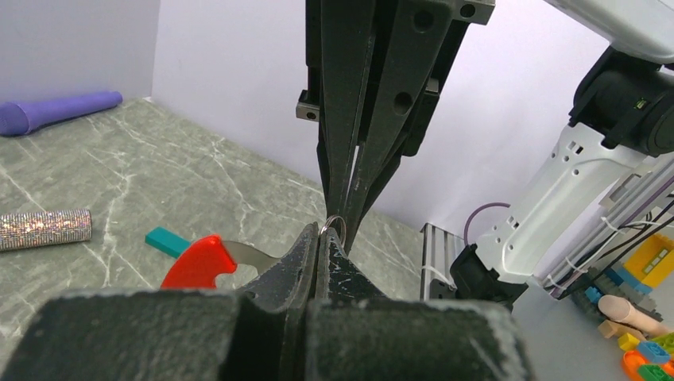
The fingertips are 0.28 metres off the work surface.
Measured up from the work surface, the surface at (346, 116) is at 0.32 metres.
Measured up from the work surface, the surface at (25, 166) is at 0.00 metres.
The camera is 0.37 metres above the work surface.
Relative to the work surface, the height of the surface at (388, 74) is 0.34 metres.
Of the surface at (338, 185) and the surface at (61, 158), the surface at (338, 185) is higher.
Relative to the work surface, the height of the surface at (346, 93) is 0.33 metres.
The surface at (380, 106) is 0.33 metres above the work surface.
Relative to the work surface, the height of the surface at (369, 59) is 0.35 metres.
